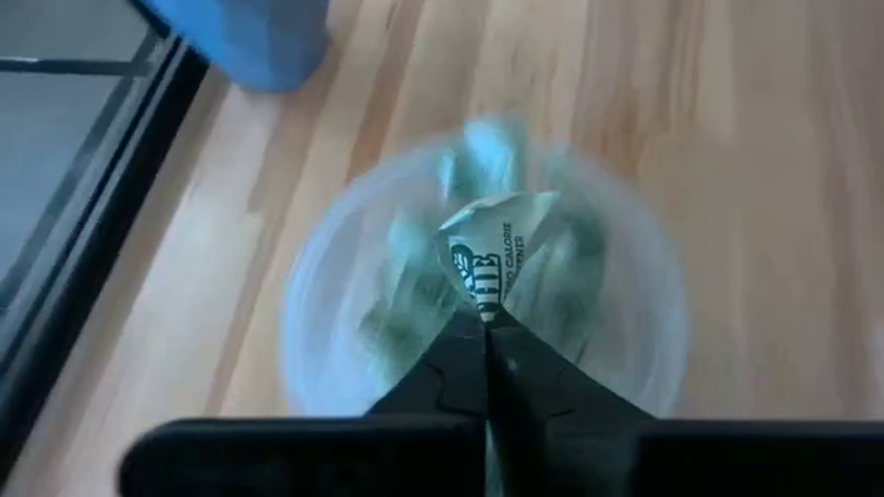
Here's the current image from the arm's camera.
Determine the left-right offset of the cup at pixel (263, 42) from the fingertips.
left 11.2 cm
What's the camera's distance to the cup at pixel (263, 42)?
24.7 cm
